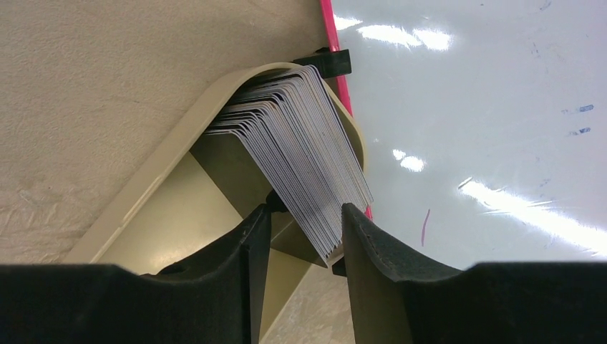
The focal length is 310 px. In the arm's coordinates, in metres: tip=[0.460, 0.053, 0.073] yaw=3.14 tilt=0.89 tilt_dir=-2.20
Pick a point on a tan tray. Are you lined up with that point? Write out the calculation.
Tan tray: at (164, 165)
Going straight down, the gripper lands at: (306, 208)
Offset right in the image: about -0.057 m
Offset up in the image: about 0.024 m
Image right, in the arm's axes = (cos(yaw), sin(yaw)) = (cos(3.14), sin(3.14)) = (-1.000, 0.002)
Image up, in the arm's axes = (-sin(yaw), cos(yaw)) = (-0.002, -1.000)
Move = offset right * image right + offset up * image up = -0.057 * (-1.000, 0.002) + 0.024 * (-0.002, -1.000) = (0.057, -0.024) m
Goal = tip + move = (0.460, 0.053) + (0.057, -0.024) = (0.517, 0.029) m
Distance to move = sqrt(0.057^2 + (-0.024)^2) = 0.062 m
Lined up (within 0.02 m)? 0.062 >= 0.02, so no
